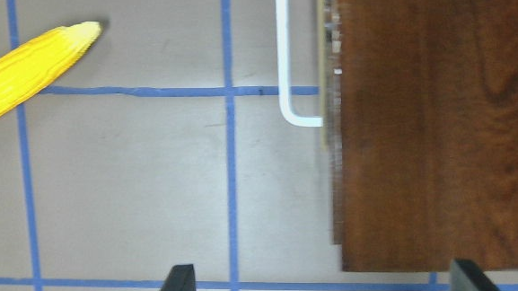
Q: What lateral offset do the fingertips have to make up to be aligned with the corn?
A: I'd say 0.279 m left.
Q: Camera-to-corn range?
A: Its depth is about 0.428 m.
